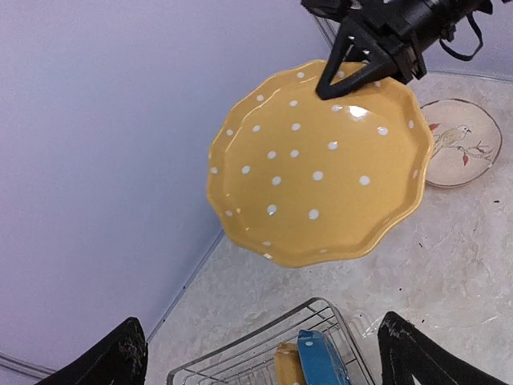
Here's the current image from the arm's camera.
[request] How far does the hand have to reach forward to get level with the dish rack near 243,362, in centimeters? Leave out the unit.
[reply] 20.6
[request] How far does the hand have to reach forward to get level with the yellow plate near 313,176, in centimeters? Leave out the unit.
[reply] 14.7
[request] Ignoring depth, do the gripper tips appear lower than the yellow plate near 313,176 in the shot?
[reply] Yes
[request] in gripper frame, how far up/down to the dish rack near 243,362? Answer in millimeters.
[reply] down: 384
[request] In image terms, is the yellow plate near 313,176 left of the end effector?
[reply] No
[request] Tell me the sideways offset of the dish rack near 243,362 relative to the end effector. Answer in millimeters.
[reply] left: 26
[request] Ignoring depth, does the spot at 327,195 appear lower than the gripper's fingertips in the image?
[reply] No
